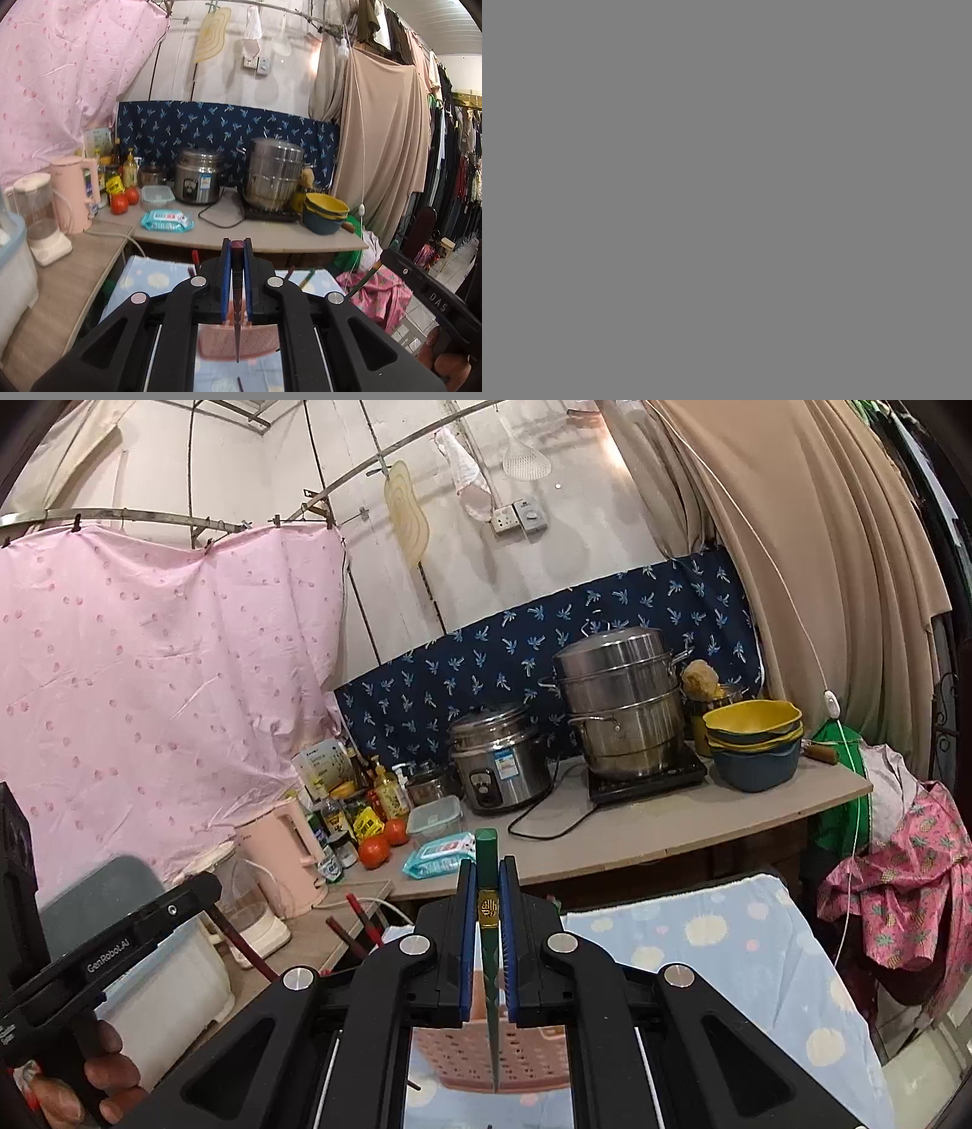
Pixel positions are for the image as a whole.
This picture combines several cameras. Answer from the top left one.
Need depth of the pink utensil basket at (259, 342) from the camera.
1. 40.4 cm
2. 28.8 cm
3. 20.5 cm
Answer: 2.
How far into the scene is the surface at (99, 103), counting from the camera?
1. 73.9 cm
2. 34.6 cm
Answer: 1.
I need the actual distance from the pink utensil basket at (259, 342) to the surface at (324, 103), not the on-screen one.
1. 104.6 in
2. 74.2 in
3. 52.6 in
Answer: 3.
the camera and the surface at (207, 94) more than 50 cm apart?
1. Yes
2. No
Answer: 1.
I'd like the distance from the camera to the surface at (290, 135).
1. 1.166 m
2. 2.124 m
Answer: 1.
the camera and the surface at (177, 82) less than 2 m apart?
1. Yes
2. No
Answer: 1.
